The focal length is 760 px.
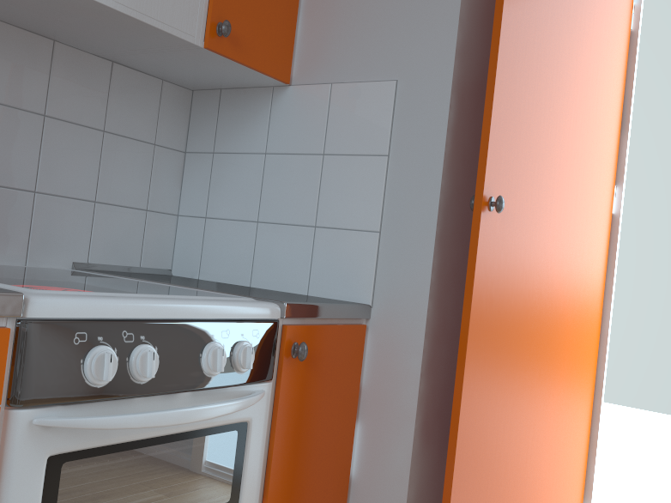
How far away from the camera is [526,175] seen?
1885 millimetres

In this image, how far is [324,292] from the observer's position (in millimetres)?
1917

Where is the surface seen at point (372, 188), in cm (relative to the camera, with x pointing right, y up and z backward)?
(9, 15, -187)

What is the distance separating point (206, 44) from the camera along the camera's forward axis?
173cm

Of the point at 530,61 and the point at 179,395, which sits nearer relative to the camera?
the point at 179,395

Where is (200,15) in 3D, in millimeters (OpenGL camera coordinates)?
(-310, 540, -1713)

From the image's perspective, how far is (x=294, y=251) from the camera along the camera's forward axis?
1974 mm

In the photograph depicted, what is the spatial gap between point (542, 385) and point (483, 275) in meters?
0.50

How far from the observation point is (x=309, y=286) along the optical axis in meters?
1.94

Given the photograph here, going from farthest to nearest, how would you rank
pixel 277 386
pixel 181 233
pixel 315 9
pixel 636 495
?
pixel 636 495 → pixel 181 233 → pixel 315 9 → pixel 277 386

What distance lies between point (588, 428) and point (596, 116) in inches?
36.9

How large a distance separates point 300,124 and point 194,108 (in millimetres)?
391

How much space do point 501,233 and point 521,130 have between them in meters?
0.26

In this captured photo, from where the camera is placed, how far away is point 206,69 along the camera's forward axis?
6.34ft

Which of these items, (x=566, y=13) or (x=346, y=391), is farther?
(x=566, y=13)

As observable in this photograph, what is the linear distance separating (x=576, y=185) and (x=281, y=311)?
3.38ft

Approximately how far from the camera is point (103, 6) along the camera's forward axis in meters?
1.49

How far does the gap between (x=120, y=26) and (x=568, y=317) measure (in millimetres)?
1421

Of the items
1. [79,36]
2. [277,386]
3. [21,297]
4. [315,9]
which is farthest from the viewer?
[315,9]

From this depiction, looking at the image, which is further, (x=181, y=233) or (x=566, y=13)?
(x=181, y=233)

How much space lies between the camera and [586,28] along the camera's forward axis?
2.13 meters

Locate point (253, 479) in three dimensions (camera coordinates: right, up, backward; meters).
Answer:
(-0.16, -0.45, -1.50)

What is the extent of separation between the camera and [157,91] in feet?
6.85
